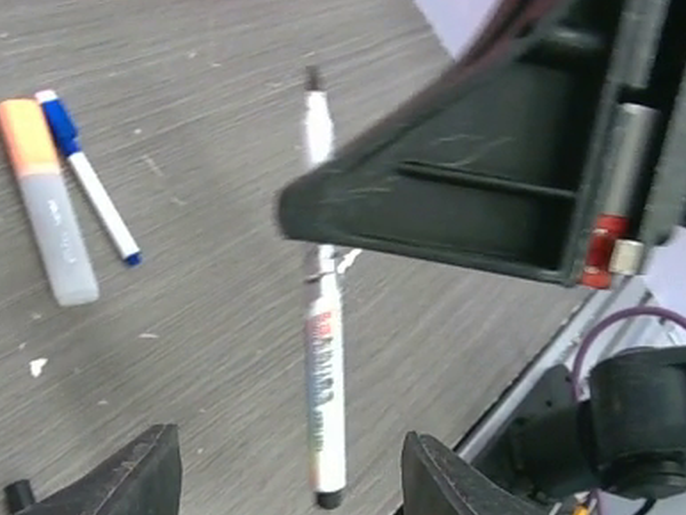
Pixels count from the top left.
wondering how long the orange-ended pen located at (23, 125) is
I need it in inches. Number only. 4.6
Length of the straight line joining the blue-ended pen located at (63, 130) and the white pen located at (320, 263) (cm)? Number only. 25.4
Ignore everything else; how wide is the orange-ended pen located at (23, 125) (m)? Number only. 0.022
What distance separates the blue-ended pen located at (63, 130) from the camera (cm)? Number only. 38.9
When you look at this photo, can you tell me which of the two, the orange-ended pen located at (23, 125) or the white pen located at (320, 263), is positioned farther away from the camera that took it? orange-ended pen
